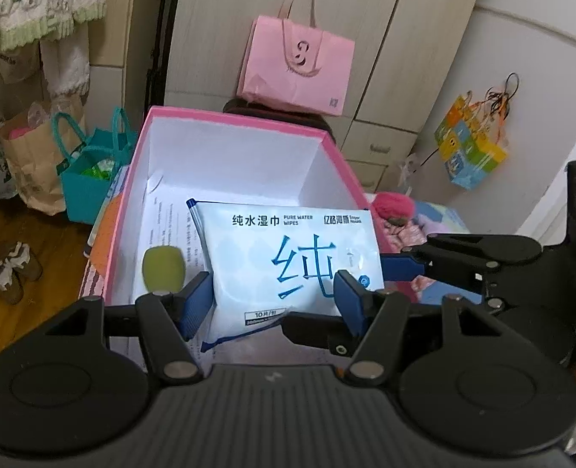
Quick one: depth of the open pink box at (225, 118)? (in millimeters) Roughly is fine. Spell it out. Answer: three hundred twenty millimetres
What distance is the pink tote at (295, 64) from the camera at? (in millimeters) Roughly is fine. Spell it out. Answer: eight hundred thirty-two millimetres
the spot at (528, 217) vs the green ball at (163, 267), which is further away Answer: the spot at (528, 217)
Farther one, the spot at (347, 173) or the spot at (515, 148)? Answer: the spot at (515, 148)
Estimate depth: the spot at (136, 32). (in millimeters) Roughly is fine. Spell it out. Answer: eight hundred fifty-one millimetres
please estimate depth for the spot at (179, 347)
(in millimeters) Roughly is fine. Spell it out. Answer: seventy millimetres
is the spot at (455, 300) behind the spot at (42, 265) depth-wise
(Y/N) Answer: N
Determine the distance from the open pink box at (225, 118) to the pink tote at (295, 64). (in millimeters) Roughly is fine. Spell it out. Answer: six hundred thirty-six millimetres
